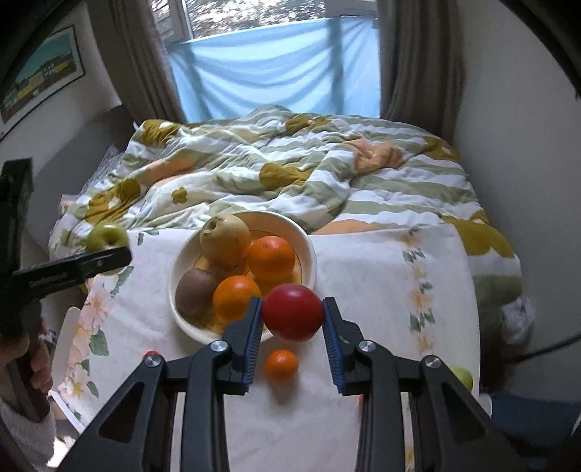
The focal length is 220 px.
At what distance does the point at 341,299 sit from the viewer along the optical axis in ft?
0.876

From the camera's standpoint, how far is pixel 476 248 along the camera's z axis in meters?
0.374

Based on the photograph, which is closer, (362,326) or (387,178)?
(362,326)

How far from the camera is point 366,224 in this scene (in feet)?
1.726

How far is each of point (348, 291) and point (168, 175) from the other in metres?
0.872

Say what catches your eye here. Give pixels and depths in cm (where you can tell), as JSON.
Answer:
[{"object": "yellowish apple", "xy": [224, 240], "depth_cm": 26.9}, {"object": "brown kiwi", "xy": [195, 292], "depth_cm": 24.3}, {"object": "rumpled striped floral duvet", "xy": [291, 163]}, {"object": "small green fruit", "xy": [462, 376]}, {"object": "wall", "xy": [527, 127]}, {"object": "red tomato", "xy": [292, 313], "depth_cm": 10.0}]

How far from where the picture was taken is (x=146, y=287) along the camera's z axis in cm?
30.9

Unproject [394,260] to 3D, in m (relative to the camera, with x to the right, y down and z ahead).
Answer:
(0.145, 0.018, 0.289)

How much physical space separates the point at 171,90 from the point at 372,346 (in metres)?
1.609

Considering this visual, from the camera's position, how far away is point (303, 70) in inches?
40.30

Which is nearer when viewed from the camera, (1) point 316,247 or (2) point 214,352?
(2) point 214,352

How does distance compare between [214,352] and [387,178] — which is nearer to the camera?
[214,352]

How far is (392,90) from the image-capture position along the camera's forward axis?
0.917 meters

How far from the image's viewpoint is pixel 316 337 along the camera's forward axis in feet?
0.794

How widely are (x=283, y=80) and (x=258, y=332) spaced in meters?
1.463

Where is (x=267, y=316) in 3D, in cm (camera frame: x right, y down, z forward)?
(-1.1, 3.3, 10.3)

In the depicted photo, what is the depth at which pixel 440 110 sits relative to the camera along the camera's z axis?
87.4 centimetres

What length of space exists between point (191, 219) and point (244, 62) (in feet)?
3.635
